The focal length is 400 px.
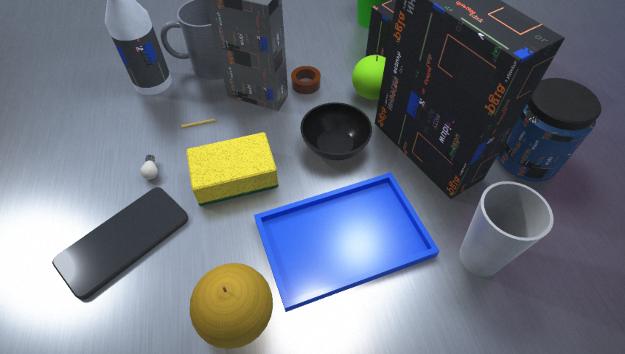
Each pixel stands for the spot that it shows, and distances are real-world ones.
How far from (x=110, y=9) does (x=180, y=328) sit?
43.1 centimetres

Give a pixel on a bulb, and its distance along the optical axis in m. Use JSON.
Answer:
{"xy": [149, 168], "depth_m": 0.536}

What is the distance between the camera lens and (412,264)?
471 mm

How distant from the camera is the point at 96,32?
0.758m

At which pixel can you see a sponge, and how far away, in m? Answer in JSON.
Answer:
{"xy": [231, 169], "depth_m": 0.510}

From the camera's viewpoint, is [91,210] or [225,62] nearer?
[91,210]

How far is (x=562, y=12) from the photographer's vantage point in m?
0.791

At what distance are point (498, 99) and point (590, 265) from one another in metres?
0.248

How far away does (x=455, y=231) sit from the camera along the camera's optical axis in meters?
0.501

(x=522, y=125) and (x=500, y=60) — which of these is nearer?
(x=500, y=60)

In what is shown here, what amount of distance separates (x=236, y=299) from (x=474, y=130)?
0.999 feet

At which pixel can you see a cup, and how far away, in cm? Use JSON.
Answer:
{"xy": [510, 217], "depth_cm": 44.2}

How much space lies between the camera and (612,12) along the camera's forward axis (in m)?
0.790

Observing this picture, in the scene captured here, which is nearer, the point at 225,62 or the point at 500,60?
the point at 500,60

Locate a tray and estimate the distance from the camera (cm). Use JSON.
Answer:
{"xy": [342, 240], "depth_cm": 49.1}

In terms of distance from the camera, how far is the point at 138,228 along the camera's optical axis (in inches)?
19.50

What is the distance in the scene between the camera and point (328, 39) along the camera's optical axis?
0.741 meters

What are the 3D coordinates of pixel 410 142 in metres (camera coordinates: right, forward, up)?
(0.135, 0.552, 0.047)

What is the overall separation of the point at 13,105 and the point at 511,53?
71.4 cm

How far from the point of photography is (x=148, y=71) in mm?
618

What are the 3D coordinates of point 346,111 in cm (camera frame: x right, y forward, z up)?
(5.0, 59.2, 9.7)
